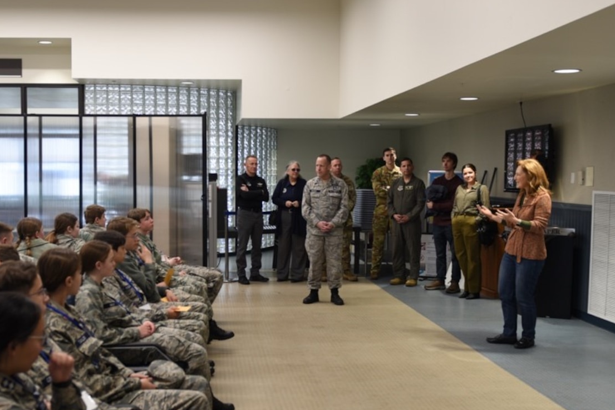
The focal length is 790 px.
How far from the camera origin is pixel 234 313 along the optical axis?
8.46 meters

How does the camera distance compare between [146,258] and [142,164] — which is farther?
[142,164]

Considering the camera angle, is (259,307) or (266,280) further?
(266,280)

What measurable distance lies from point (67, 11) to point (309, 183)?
14.6 ft

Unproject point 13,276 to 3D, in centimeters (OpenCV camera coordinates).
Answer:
(-110, 27, 286)

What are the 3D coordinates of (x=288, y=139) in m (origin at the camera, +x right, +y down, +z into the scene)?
(-0.36, -1.18, 14.41)

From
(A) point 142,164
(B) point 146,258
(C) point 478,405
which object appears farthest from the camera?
(A) point 142,164

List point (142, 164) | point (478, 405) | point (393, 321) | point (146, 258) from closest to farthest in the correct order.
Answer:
point (478, 405) → point (146, 258) → point (393, 321) → point (142, 164)

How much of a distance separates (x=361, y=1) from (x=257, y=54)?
6.50 ft

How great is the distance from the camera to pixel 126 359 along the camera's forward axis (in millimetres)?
4140

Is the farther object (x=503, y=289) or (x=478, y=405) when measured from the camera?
(x=503, y=289)

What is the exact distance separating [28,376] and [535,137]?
7.30m

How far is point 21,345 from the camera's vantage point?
223 centimetres

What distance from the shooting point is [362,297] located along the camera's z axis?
9628mm

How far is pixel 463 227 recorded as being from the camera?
9417mm

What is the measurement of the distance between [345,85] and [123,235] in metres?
6.30

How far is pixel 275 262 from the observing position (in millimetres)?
11349

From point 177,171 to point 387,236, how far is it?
361cm

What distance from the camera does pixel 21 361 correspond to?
7.38ft

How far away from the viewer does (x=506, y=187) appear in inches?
384

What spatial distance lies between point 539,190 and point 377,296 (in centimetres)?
347

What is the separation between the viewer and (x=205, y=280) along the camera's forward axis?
7255 millimetres

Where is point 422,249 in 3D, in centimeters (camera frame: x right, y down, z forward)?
(159, 62, 1112)
